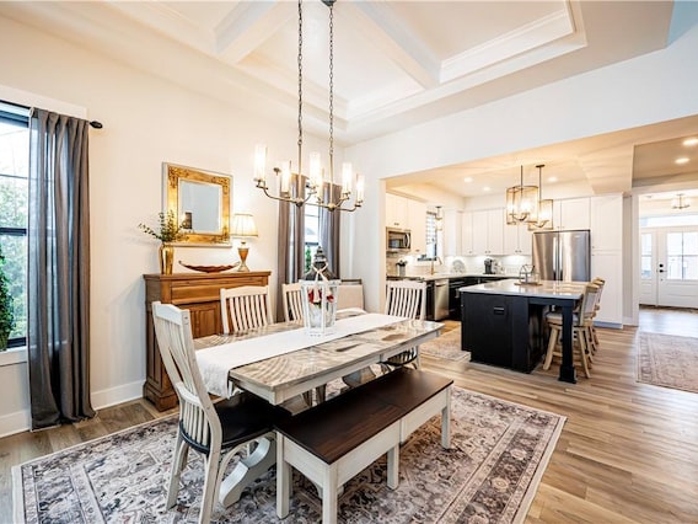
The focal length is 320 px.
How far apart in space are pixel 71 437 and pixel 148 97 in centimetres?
290

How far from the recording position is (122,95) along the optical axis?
2884mm

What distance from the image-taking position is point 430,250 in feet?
25.0

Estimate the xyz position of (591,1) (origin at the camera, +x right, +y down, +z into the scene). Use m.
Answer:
(1.66, -1.78, 2.23)

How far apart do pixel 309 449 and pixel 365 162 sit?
4135 millimetres

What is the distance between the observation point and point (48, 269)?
241cm

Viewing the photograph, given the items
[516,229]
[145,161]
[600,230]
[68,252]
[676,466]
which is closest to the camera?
[676,466]

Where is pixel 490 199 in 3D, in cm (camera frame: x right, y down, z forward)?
(345, -151, 788)

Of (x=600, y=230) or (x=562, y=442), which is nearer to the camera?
(x=562, y=442)

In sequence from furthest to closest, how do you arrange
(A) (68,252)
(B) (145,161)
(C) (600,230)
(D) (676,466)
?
1. (C) (600,230)
2. (B) (145,161)
3. (A) (68,252)
4. (D) (676,466)

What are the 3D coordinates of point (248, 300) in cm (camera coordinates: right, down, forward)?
(-84, 32, 270)

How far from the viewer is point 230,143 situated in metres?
3.64

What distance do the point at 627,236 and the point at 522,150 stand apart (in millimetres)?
4631

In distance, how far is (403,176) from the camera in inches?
177

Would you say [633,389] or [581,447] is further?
[633,389]

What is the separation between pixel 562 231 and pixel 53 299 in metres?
7.75

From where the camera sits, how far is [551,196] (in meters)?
6.87

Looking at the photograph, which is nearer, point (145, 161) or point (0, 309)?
point (0, 309)

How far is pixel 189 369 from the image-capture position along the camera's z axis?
1394mm

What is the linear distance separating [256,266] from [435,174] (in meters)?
2.66

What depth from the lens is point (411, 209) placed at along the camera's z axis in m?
6.65

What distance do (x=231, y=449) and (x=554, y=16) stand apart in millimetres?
3778

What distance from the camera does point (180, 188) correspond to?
3.21 m
